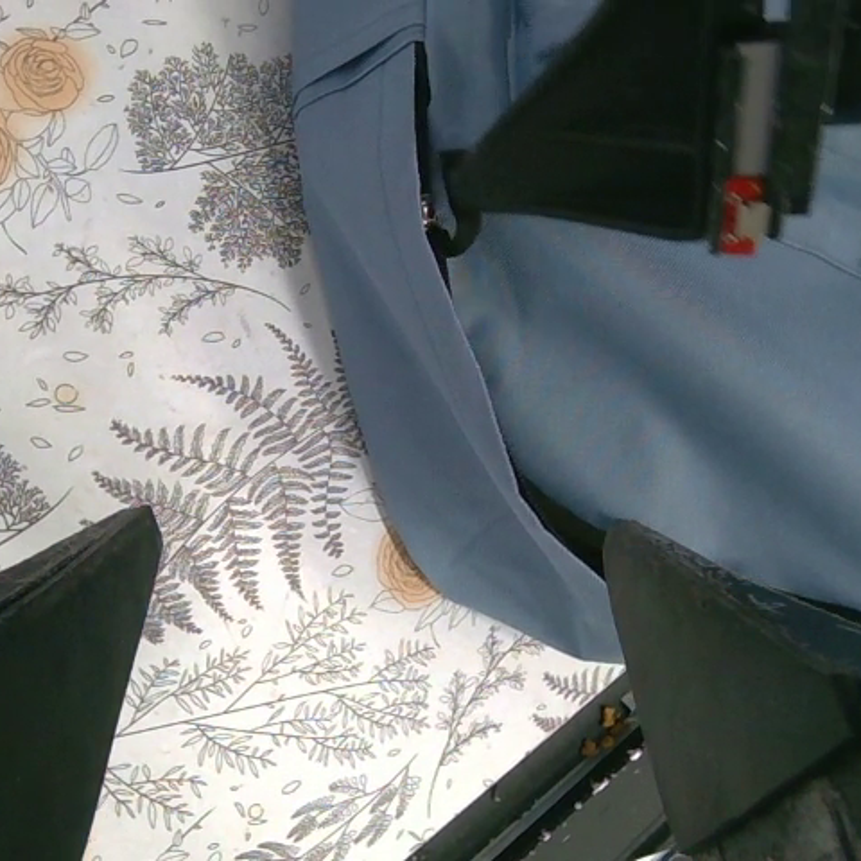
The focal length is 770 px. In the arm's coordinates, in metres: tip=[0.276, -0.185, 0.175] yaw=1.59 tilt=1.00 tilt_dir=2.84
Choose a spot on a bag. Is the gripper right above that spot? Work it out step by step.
Bag: at (765, 404)
Spot straight below the gripper: (188, 506)
Offset right in the image: about 0.169 m
Offset up in the image: about 0.038 m
Image right, in the arm's axes = (cos(yaw), sin(yaw)) = (cos(1.59), sin(1.59)) = (-0.019, 1.000)
Image up, in the arm's axes = (-sin(yaw), cos(yaw)) = (-1.000, -0.019)
Move = offset right * image right + offset up * image up = 0.169 * (-0.019, 1.000) + 0.038 * (-1.000, -0.019) = (-0.041, 0.168) m
Goal = tip + move = (0.276, -0.185) + (-0.041, 0.168) = (0.235, -0.017) m
Length of the move = sqrt((-0.041)^2 + 0.168^2) = 0.173 m
Lined up (within 0.02 m)? 0.173 >= 0.02, so no
